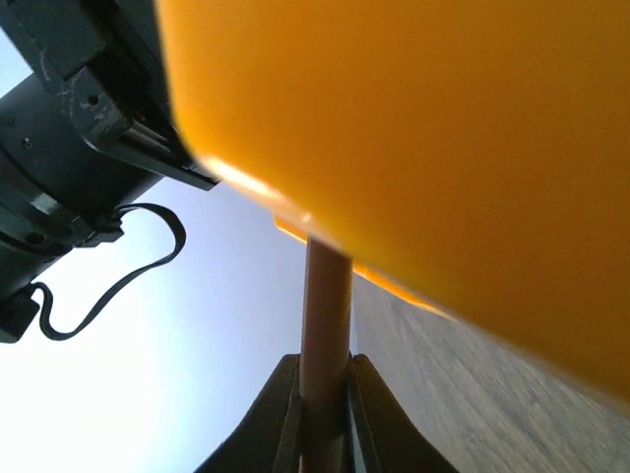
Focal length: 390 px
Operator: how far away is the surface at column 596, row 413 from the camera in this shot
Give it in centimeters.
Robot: Approximately 10.3 cm
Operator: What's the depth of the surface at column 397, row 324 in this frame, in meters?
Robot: Approximately 0.313 m
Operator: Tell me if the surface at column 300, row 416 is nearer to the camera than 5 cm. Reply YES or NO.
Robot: NO
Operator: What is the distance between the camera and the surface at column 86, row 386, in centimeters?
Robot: Approximately 62.0 cm
